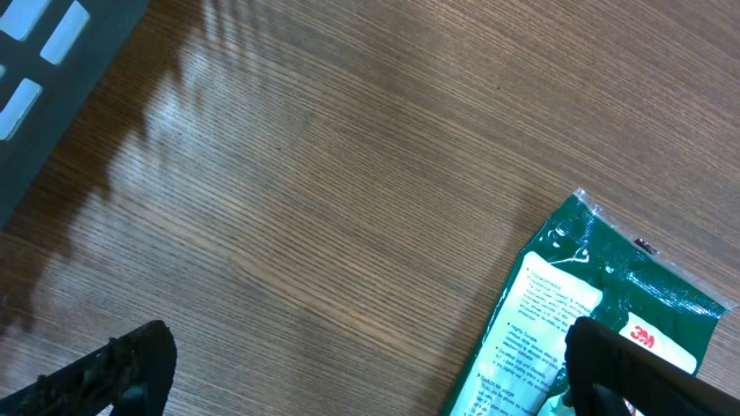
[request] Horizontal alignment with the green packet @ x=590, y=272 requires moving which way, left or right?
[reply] right
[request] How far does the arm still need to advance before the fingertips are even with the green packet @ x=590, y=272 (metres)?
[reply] 0.118 m
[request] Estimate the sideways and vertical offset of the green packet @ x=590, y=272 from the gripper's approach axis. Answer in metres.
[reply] right by 0.134 m; down by 0.063 m
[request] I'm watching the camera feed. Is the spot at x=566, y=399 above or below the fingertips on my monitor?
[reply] below
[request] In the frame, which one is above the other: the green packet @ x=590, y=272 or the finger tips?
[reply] the green packet @ x=590, y=272
